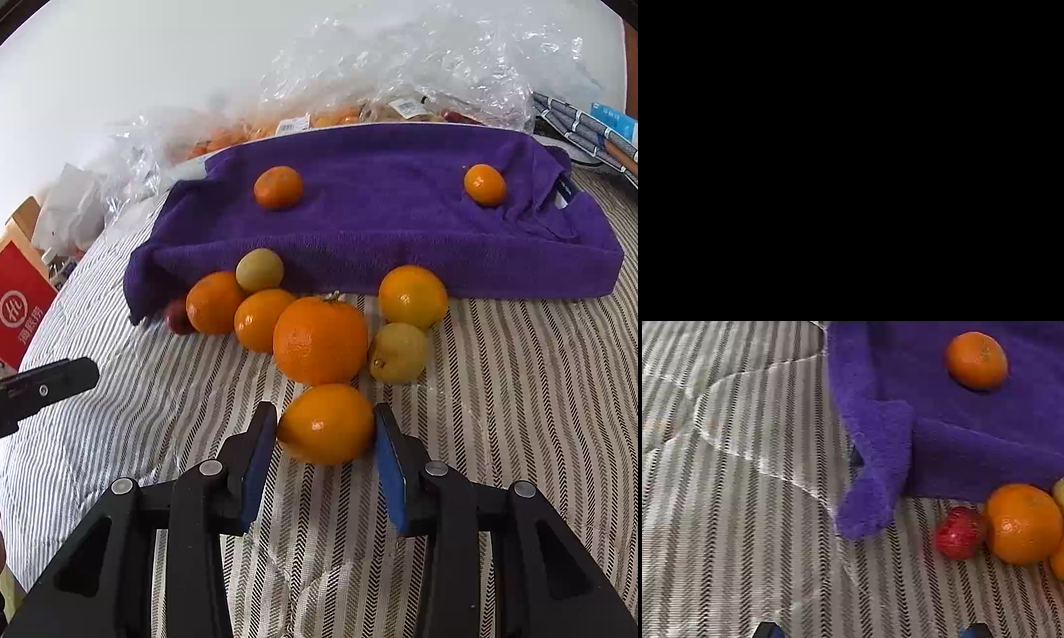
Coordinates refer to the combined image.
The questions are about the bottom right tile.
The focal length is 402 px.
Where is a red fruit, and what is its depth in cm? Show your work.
Position in the image: (960, 532)
Endpoints: (960, 504), (960, 560)
Span in the image = 560 - 504 = 56 px
Actual span ≈ 2.5 cm
Distance from the camera = focal length × actual span / span in the image = 402 × 2.5 / 56 = 17.9 cm
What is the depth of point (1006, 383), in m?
0.270
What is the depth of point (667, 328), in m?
0.219
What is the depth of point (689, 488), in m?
0.164
